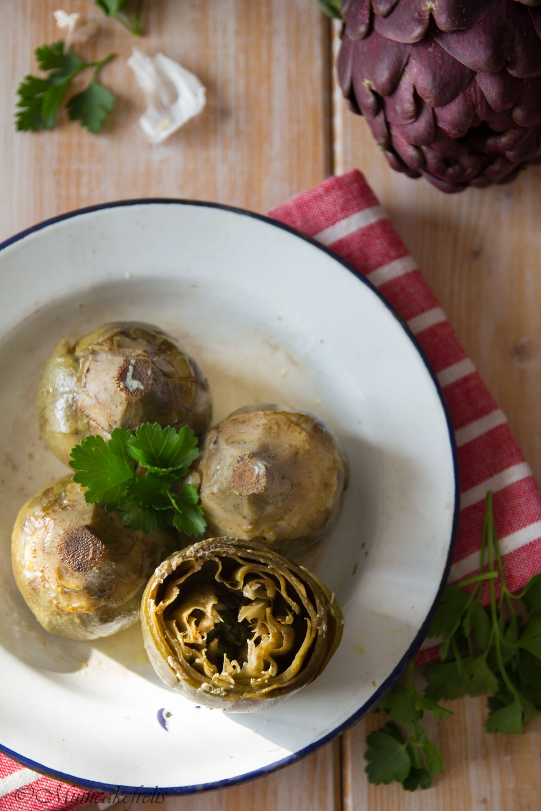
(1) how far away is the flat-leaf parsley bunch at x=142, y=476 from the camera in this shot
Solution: 38.6 cm.
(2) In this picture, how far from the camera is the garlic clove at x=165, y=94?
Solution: 45.8 cm.
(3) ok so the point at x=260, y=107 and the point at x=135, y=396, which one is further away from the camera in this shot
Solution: The point at x=260, y=107.
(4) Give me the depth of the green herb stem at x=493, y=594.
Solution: 41.7 cm.
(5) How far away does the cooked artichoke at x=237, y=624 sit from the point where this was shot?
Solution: 37.3 cm.
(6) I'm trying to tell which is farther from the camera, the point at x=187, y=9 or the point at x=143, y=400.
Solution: The point at x=187, y=9.
